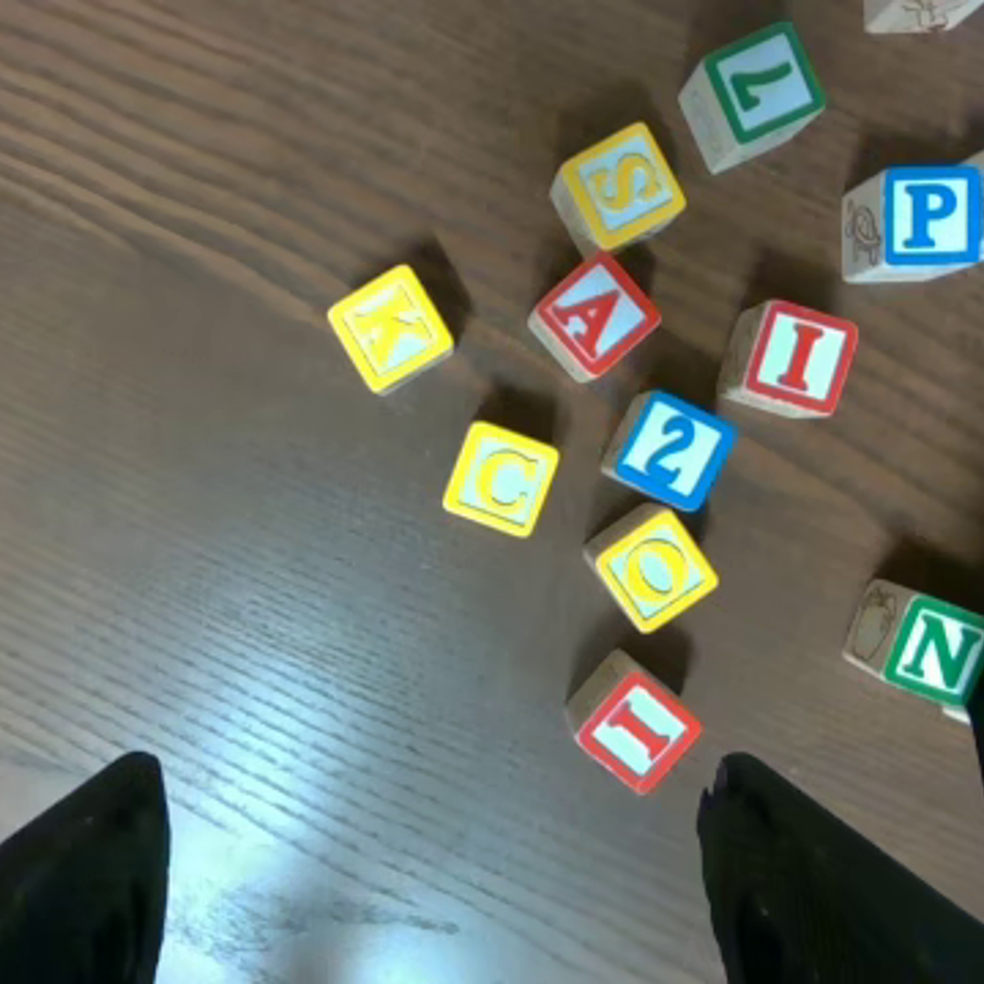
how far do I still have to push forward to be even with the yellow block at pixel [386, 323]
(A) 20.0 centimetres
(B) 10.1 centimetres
A
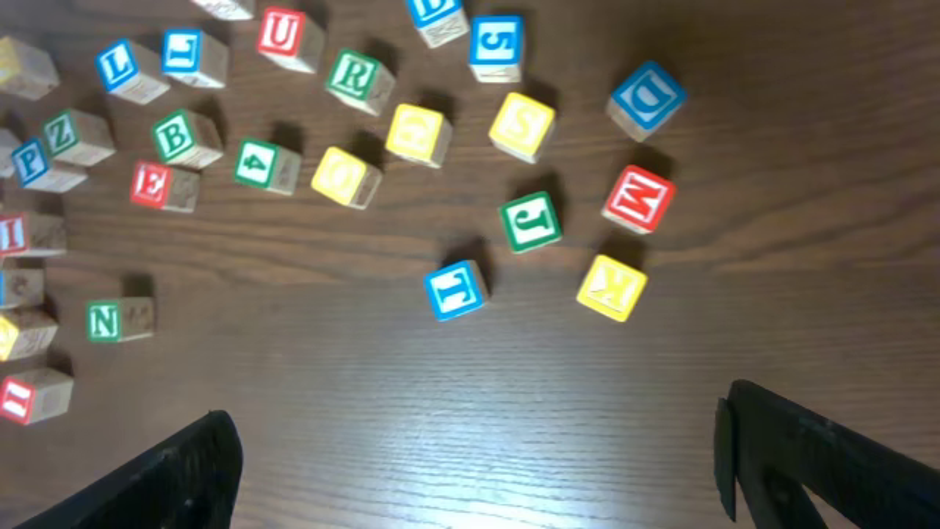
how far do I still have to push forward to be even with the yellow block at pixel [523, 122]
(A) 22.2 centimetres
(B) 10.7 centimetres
A
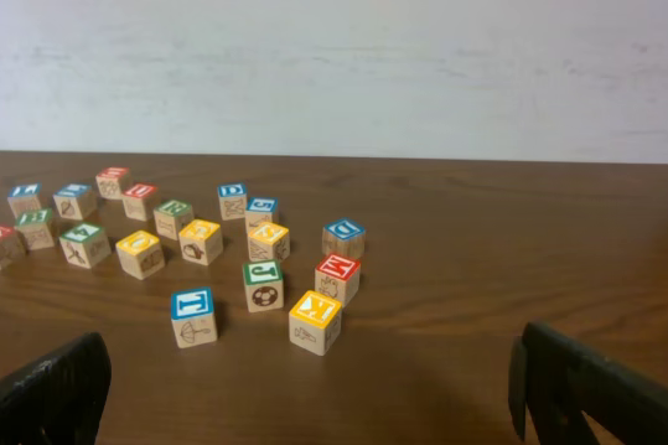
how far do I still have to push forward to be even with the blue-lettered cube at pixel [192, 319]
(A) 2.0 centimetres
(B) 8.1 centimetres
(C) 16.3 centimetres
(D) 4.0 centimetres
C
